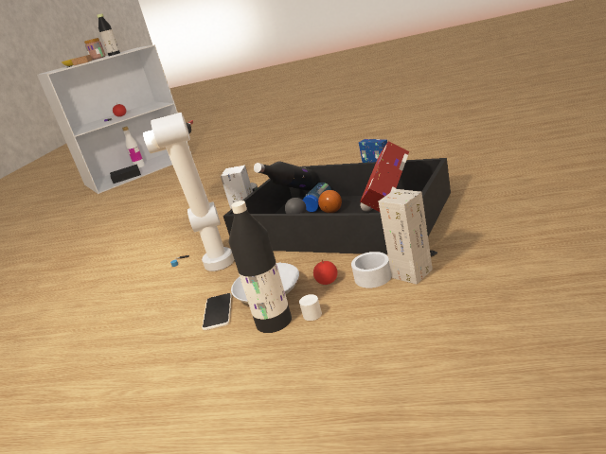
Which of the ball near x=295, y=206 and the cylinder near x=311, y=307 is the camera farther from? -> the ball
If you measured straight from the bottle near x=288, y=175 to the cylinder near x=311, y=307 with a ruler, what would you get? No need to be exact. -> 2ft
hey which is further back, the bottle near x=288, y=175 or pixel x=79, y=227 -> pixel x=79, y=227
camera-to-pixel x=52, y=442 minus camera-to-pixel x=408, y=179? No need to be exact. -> -2ft
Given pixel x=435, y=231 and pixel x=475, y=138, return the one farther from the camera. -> pixel x=475, y=138
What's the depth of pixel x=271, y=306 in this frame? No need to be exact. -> 4ft
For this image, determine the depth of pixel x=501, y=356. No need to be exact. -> 3ft
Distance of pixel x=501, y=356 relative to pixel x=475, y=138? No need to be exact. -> 4ft
